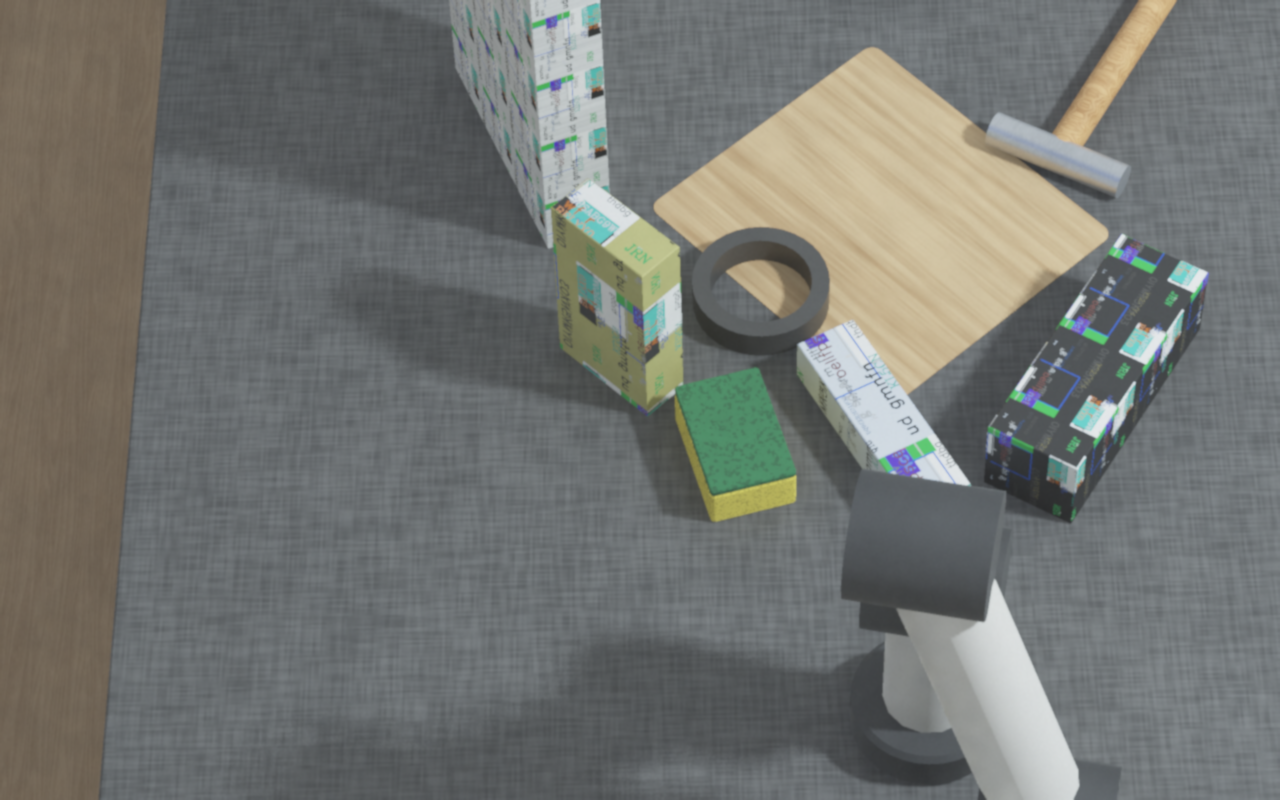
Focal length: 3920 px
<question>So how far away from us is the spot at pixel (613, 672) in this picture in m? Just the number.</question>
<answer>2.74</answer>
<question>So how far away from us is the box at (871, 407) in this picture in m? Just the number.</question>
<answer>2.82</answer>
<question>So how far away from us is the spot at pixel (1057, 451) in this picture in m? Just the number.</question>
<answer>2.76</answer>
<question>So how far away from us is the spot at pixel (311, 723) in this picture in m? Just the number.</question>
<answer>2.72</answer>
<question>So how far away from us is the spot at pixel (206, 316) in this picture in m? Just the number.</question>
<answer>2.93</answer>
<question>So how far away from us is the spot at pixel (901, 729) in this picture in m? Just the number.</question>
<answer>2.67</answer>
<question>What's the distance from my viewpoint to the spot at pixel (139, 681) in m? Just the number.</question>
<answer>2.75</answer>
